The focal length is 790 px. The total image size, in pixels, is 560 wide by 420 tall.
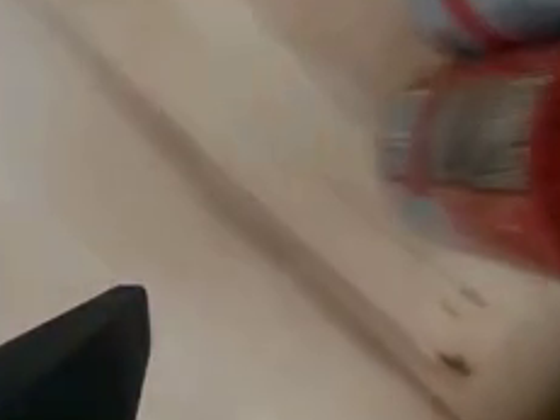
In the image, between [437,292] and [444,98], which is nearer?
[444,98]

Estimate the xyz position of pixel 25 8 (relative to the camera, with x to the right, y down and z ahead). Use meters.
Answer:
(-0.078, -0.062, 0.247)

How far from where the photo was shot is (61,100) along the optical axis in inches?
9.92

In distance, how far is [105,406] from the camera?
9.4 cm

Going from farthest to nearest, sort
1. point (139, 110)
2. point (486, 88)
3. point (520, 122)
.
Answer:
point (139, 110) > point (486, 88) > point (520, 122)

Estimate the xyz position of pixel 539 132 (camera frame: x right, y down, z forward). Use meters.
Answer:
(0.058, -0.017, 0.170)

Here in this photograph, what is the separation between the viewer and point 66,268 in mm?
256

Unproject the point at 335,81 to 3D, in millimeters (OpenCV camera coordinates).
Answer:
(19, -44, 268)

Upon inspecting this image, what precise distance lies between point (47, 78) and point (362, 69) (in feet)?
0.336

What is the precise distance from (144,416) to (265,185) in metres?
0.085

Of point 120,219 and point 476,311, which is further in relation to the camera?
point 476,311

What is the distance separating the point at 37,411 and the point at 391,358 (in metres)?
0.213

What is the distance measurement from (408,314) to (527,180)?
0.379 ft

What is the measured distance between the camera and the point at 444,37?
262 mm

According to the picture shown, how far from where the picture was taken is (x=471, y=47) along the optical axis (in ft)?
0.831

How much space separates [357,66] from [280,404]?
4.65 inches

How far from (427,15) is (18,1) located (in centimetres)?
13.0

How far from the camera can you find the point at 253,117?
0.264 m

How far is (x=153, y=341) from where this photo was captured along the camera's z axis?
263 millimetres

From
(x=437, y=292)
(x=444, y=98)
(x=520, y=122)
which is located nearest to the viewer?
(x=520, y=122)

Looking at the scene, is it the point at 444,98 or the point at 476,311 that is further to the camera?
the point at 476,311

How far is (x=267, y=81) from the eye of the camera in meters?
0.264

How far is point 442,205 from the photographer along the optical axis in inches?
8.94
